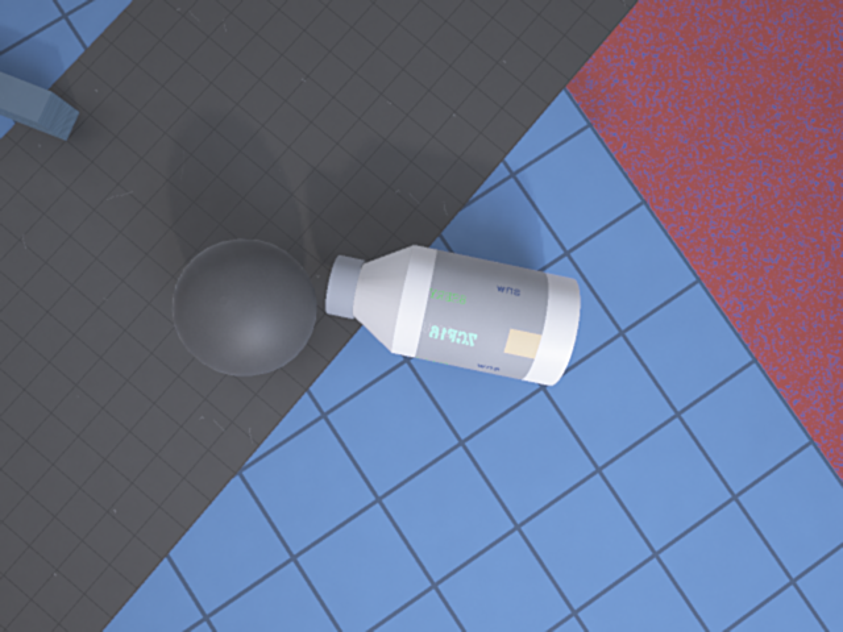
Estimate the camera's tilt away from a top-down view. around 5 deg
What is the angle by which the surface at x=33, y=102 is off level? around 0 deg
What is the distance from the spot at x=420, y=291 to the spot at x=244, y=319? around 3.1 in
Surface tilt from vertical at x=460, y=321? around 74 deg
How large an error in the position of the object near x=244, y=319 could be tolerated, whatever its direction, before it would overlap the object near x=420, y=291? around 0.2 in
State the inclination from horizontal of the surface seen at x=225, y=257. around 38 deg
